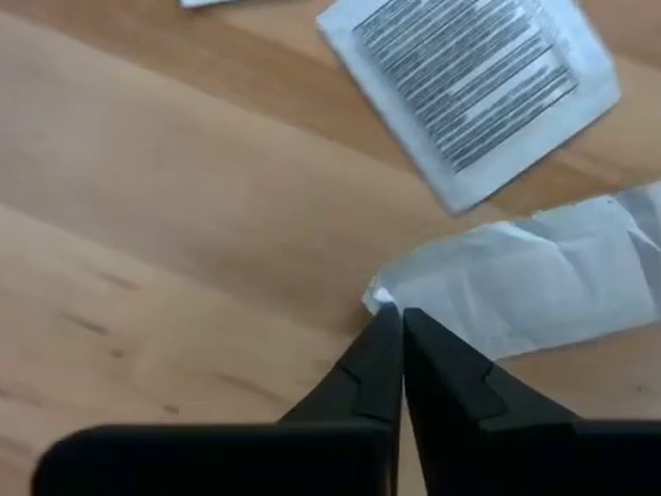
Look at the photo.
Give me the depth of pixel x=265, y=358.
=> 0.117 m
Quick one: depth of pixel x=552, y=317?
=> 0.106 m
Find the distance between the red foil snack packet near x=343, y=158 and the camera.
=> not in view
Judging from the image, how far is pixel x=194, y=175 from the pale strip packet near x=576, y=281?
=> 0.096 m
